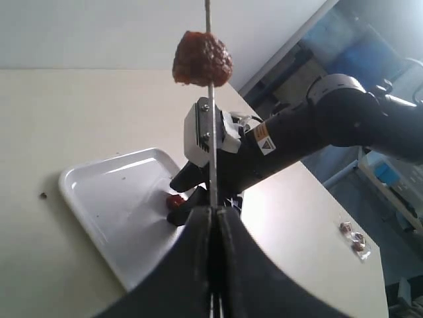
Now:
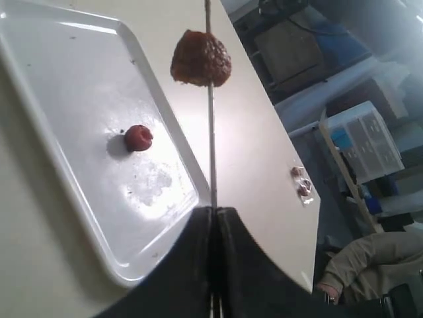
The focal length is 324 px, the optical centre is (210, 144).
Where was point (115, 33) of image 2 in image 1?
[153, 159]
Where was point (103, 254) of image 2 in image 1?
out of view
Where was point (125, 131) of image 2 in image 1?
hidden
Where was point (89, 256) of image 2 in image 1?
out of view
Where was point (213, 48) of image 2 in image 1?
moved
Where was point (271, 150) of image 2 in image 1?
[313, 213]
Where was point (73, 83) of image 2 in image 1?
[130, 218]
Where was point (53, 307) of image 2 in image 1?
out of view
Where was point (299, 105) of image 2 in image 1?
[332, 147]
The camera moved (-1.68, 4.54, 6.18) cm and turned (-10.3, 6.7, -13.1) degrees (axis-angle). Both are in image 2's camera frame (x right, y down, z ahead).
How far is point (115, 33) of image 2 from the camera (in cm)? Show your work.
Match in image 1: (153, 159)
Lens distortion: small
With the camera's turn undone = (153, 159) rotated by (10.3, -6.7, 13.1) degrees = (117, 82)
Parallax in y = 82 − 33 = 49 px
Pixels from centre = 82 − 144 = -62 px
Depth = (focal length × move down − pixels from centre × move ahead) / parallax = (324 × 4.54 − (-62) × 6.18) / 49 = (1470.96 − (-383.16)) / 49 = 1854.12 / 49 = 37.8 cm
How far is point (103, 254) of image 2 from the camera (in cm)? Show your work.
Match in image 1: out of view, so can't triangulate
Depth ≈ 24.0 cm
